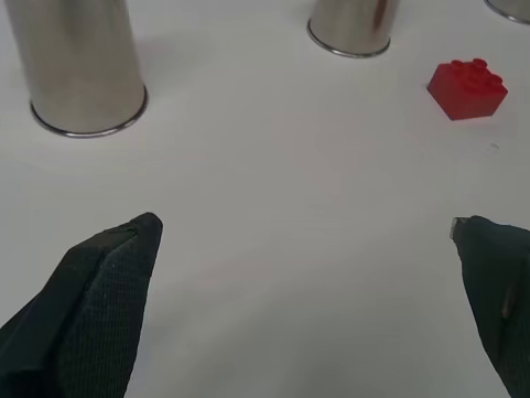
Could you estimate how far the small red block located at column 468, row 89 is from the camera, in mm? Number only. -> 250
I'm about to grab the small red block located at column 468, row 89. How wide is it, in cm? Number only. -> 4.3
